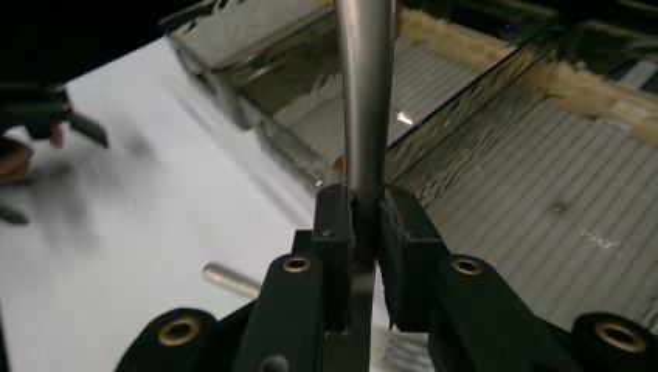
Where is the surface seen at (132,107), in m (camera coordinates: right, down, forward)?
(-0.249, -0.102, 0.427)

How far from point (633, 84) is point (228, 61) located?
0.443m

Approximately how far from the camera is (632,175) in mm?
275

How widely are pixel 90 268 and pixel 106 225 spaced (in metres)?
0.044

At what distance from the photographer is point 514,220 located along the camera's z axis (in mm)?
264

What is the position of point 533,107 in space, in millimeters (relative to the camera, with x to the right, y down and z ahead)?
(204, -79, 333)

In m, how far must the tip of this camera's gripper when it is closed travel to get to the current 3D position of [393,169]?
0.141

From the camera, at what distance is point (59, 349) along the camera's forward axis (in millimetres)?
254

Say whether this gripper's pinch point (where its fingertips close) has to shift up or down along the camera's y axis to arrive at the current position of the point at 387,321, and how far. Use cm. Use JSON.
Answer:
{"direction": "down", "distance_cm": 8.5}

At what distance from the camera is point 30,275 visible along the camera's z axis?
298 mm

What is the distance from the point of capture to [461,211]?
275 mm

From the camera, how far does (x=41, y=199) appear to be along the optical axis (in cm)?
35.2

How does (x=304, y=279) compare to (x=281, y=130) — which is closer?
(x=304, y=279)

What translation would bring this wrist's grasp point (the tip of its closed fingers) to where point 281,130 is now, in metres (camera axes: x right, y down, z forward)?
(-0.044, -0.052, 0.147)

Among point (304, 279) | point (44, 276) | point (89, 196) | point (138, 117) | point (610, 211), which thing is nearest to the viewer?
point (304, 279)

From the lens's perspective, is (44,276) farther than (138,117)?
No

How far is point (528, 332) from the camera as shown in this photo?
0.052 metres

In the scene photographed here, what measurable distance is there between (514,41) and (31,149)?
19.63 inches

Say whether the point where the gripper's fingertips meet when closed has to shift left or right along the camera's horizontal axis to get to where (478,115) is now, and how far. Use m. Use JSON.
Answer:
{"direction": "right", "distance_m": 0.104}

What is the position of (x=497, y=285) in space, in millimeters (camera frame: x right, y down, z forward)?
(32, 19, 63)

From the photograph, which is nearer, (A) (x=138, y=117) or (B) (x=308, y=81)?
(B) (x=308, y=81)

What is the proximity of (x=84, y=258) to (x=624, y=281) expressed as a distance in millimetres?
428

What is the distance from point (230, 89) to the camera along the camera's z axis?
324mm

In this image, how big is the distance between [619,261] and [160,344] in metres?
0.298

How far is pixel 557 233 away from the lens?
0.254 m

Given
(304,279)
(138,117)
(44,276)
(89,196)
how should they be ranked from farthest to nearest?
(138,117)
(89,196)
(44,276)
(304,279)

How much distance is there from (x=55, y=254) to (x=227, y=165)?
0.175m
